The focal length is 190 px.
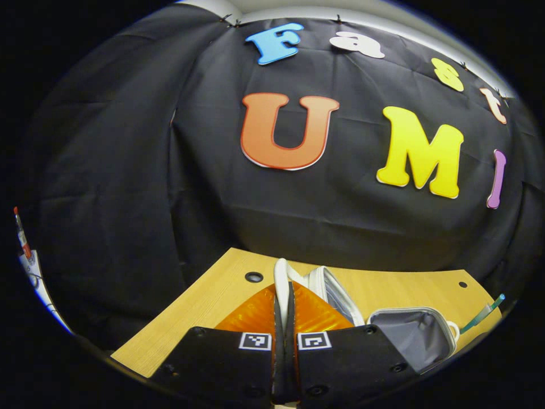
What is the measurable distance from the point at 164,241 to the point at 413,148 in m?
0.880

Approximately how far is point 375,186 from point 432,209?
22.7 cm

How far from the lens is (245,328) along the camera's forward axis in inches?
2.88

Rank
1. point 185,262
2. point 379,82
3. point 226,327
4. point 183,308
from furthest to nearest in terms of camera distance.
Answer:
1. point 185,262
2. point 379,82
3. point 183,308
4. point 226,327

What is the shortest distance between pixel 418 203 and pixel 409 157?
159 mm

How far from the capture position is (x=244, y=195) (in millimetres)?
547

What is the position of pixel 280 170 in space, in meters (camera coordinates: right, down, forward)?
(0.023, -0.110, 0.509)

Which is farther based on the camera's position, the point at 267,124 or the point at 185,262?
the point at 185,262

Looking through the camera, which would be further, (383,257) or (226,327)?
(383,257)

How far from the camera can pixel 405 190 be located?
42.0 cm

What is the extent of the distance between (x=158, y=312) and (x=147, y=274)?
0.739 ft

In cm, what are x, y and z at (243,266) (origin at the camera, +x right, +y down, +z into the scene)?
(-8.4, 20.1, 48.4)

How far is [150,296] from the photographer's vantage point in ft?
1.651

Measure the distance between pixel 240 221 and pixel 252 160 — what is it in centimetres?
22.2

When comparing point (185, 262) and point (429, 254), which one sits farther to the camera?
point (185, 262)

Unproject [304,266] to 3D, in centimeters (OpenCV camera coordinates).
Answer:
(9.6, 21.5, 51.9)

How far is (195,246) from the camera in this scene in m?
0.619

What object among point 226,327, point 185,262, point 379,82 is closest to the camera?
point 226,327

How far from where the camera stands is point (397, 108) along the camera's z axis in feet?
1.229

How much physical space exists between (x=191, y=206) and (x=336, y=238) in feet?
1.627

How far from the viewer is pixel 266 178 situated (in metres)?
0.523

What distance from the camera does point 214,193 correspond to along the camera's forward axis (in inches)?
22.17

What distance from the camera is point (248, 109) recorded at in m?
0.500
